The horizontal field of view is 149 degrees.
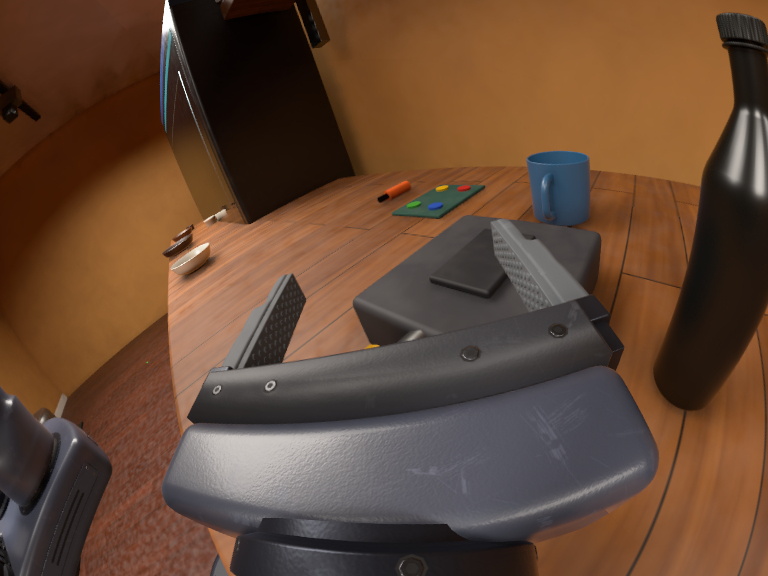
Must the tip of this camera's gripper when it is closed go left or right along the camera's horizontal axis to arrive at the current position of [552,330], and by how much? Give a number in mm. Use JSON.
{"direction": "right", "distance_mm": 33}

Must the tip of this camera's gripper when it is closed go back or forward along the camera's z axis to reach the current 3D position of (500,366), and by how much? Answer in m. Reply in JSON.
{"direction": "back", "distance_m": 0.101}

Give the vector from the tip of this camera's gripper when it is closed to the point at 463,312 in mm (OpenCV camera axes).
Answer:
(54, 31, 52)

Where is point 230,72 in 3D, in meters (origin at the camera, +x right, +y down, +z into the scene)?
(-0.632, -0.887, 0.851)

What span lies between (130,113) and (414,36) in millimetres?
4022

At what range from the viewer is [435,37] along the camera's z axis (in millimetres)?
757

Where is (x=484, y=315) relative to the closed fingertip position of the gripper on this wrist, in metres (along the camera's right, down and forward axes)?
(0.067, 0.033, 0.042)

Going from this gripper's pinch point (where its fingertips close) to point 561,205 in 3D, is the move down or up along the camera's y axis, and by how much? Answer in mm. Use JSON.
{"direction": "up", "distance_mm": 103}

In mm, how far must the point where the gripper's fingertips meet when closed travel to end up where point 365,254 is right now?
329

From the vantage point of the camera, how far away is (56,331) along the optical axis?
2.139 meters

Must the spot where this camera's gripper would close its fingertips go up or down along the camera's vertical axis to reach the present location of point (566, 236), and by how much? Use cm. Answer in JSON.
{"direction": "up", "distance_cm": 3.7}

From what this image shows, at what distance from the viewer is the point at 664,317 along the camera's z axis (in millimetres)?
182

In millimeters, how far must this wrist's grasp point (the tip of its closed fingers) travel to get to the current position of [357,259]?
323

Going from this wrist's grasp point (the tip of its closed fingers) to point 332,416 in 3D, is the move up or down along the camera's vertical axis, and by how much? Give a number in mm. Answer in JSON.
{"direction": "down", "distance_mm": 41}

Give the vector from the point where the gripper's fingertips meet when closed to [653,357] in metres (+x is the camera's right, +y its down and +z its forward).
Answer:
(0.216, 0.070, 0.005)

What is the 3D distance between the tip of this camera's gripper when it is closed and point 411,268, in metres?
0.130

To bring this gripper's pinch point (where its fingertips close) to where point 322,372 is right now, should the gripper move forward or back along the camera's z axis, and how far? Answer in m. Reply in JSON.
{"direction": "back", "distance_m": 0.087}

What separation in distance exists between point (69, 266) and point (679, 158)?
17.282 ft

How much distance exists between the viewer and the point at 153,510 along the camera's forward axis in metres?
0.919

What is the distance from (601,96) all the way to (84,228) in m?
4.845
